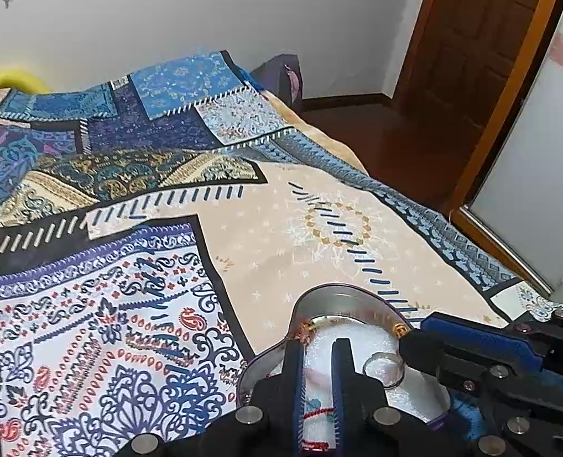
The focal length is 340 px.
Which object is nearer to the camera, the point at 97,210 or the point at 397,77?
the point at 97,210

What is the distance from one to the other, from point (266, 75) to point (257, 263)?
1.273 metres

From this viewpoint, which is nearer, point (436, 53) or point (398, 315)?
point (398, 315)

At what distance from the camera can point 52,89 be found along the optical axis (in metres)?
0.978

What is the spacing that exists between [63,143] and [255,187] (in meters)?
0.385

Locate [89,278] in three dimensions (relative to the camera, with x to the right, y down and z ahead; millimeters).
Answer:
(-128, 29, 197)

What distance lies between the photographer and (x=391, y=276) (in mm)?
231

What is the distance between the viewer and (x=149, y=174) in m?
0.271

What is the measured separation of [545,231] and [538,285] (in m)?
0.203

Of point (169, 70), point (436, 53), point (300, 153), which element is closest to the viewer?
point (300, 153)

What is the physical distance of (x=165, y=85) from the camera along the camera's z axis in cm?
58.6

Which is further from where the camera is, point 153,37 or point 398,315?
point 153,37

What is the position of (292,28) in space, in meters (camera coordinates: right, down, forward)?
(0.027, -0.939, 1.395)

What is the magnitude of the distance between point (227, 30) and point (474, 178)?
1134 millimetres

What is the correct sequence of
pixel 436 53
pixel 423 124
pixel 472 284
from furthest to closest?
pixel 423 124 > pixel 436 53 > pixel 472 284

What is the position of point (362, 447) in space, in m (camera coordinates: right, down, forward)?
(0.018, 0.050, 0.064)

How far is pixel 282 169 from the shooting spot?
0.325m

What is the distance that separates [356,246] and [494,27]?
5.631ft

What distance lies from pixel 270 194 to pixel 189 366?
0.166 m

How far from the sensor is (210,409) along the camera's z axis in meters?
0.156

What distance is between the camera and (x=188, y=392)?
0.162 m

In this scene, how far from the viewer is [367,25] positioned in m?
1.583

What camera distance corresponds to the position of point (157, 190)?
9.99 inches
